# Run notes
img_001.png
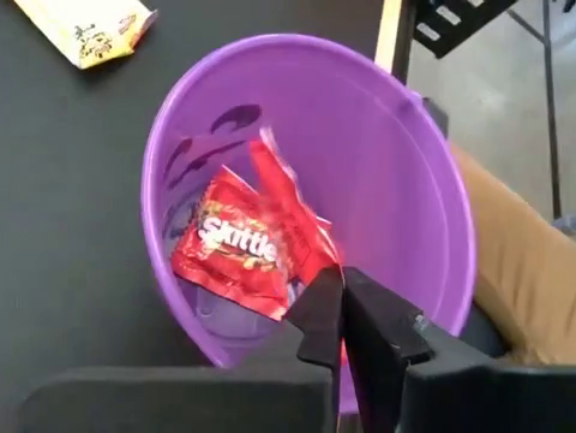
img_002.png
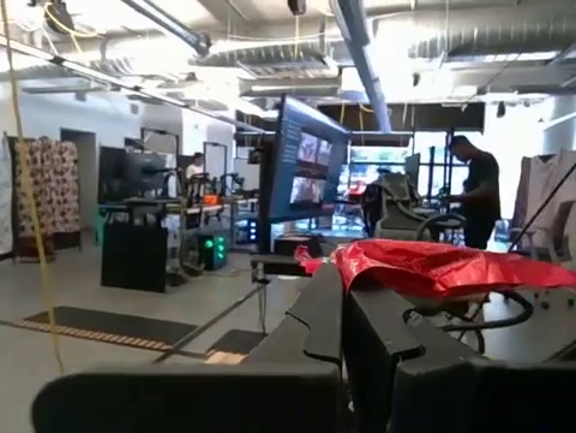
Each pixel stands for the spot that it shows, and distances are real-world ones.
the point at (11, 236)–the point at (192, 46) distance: 349.7 cm
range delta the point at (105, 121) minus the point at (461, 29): 204.6 cm
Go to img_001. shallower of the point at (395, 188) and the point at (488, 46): The point at (395, 188)
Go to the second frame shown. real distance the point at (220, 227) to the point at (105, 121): 225.7 cm
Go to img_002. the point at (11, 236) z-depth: 521.9 cm
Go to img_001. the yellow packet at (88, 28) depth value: 22.4 cm
